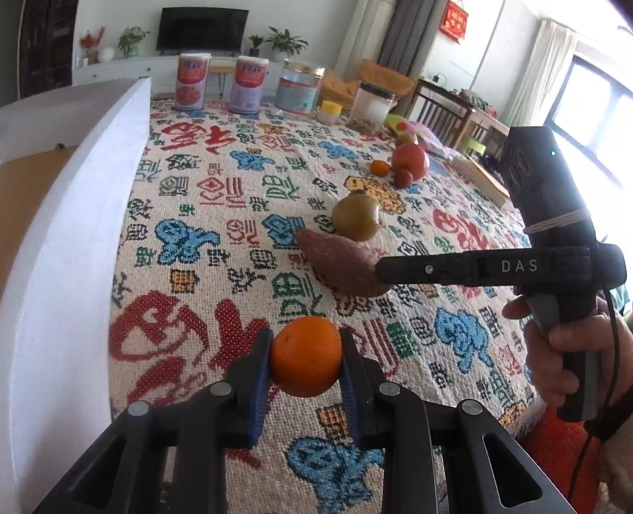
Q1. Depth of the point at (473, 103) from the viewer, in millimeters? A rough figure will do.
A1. 1952 mm

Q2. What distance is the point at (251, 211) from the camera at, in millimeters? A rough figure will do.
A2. 272 mm

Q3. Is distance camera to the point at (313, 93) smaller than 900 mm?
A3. yes

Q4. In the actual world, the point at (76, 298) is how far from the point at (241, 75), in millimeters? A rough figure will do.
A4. 496 mm

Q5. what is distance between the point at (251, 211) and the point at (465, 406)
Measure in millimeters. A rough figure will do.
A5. 252 mm

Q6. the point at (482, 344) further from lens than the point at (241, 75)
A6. no

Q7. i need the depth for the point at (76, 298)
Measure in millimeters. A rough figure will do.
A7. 98 mm

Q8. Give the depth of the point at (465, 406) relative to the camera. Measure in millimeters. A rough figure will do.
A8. 64 mm

